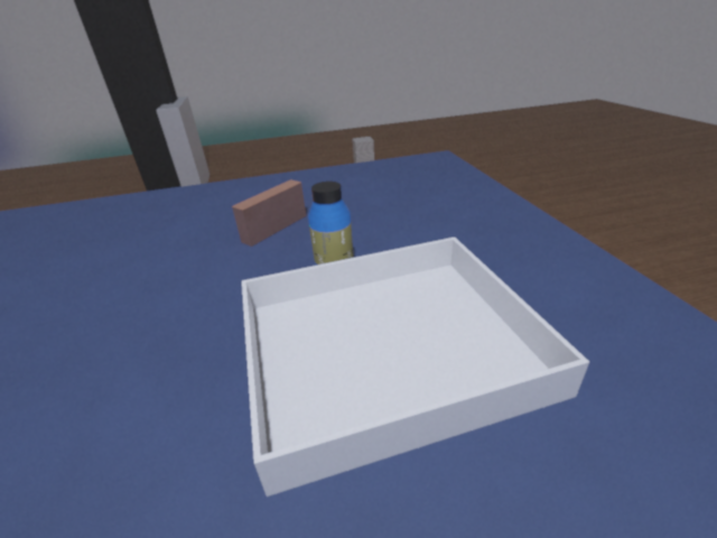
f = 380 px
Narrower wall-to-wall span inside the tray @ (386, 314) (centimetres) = 18.0
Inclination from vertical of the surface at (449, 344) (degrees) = 90
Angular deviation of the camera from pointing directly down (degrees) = 57
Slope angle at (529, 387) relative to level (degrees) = 90
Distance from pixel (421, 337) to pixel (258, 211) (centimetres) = 27.1
